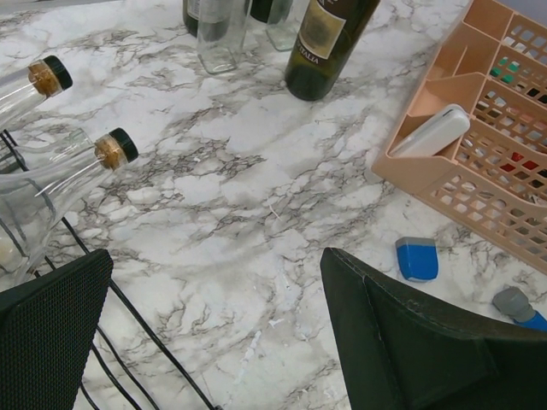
Would shoving the small blue block seen at [414, 249] rightward bring it closer to the middle of the picture? Answer in JSON.
=> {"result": "no"}
To spot the rack seen at [520, 179] near the end of an edge-to-edge sweep of the photo, should the sweep begin at the right or left edge? Answer in JSON.
=> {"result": "left"}
